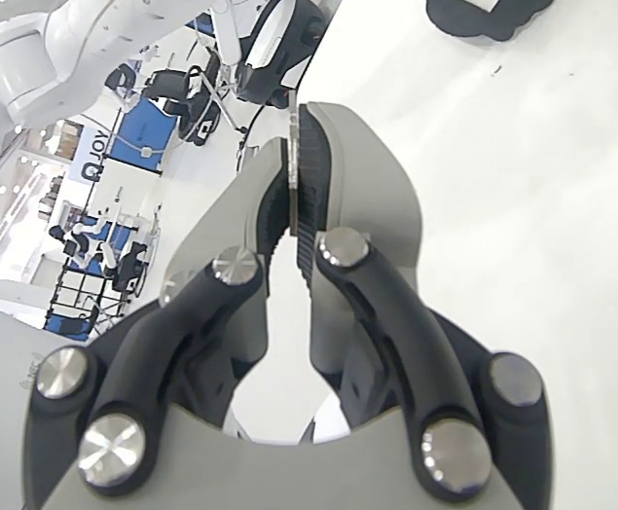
Depth order question: does the point at <450, 392> come after the point at <454, 309> going away from the camera?
[A] Yes
[B] No
B
What's the depth of the point at <454, 214> in this frame?
[A] 0.179 metres
[B] 1.797 metres
[C] 0.833 metres
[D] 0.386 metres
D
What's the additional depth of the point at <89, 240> compared with the point at <465, 368>?
[A] 3.822 metres
[B] 2.461 metres
A
Work out how far the point at <301, 456> is from the camera's viewpoint.
[A] 0.107 metres
[B] 0.040 metres
[C] 0.065 metres
C
quick q: the point at <514, 380> under 0.05 metres from the cam?
[A] No
[B] Yes
A
I want to know how far the point at <514, 380> is from the point at <89, 240>.
[A] 7.376 metres
[B] 12.791 metres
[C] 4.253 metres
[D] 2.453 metres
C
Distance from the point at <454, 309> to the point at <450, 392>?
[A] 0.307 metres
[B] 0.188 metres
[C] 0.502 metres
[D] 0.115 metres
A
Give the 3D distance separating the point at <465, 368> and the point at <454, 214>.
[A] 0.168 metres
[B] 0.325 metres
B
